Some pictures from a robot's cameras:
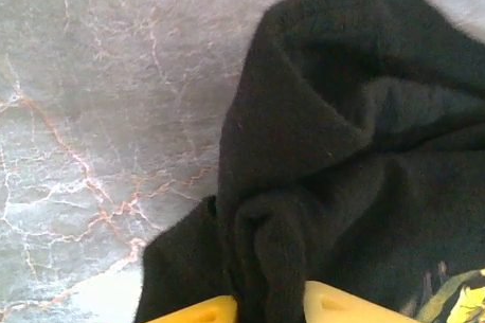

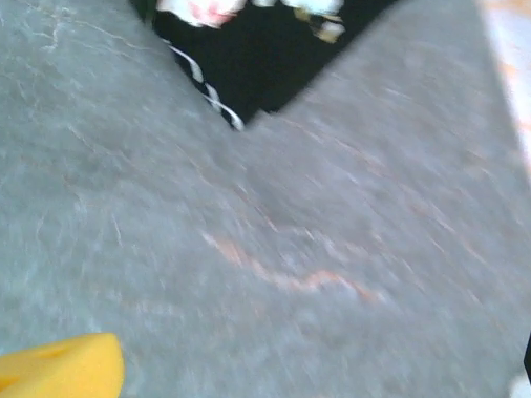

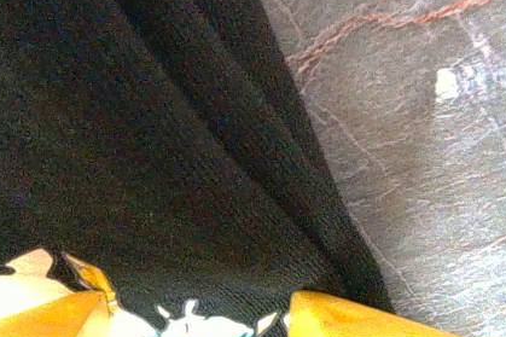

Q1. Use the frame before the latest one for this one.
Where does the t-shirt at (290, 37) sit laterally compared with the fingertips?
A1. Left: 1.9 cm.

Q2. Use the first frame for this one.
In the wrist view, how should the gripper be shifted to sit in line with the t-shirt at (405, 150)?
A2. Right: 5.2 cm, up: 0.4 cm.

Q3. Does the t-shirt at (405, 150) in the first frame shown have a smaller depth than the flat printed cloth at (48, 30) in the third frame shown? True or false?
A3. False.

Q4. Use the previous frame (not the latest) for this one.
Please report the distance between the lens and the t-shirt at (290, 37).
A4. Approx. 24.0 cm.

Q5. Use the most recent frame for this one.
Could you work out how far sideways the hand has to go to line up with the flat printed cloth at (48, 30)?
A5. Left: 2.3 cm.

